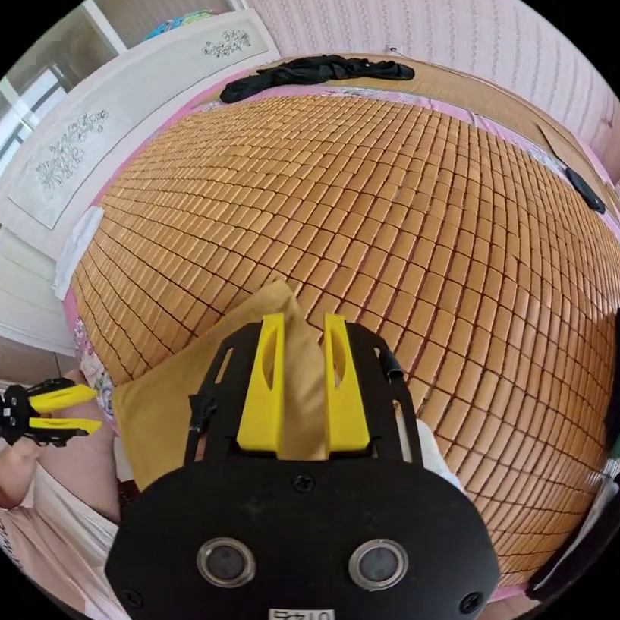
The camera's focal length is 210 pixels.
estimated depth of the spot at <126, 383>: 9.3 inches
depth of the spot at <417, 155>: 11.1 inches
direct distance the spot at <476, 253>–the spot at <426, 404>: 7.6 inches
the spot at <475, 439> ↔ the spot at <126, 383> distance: 17.8 inches
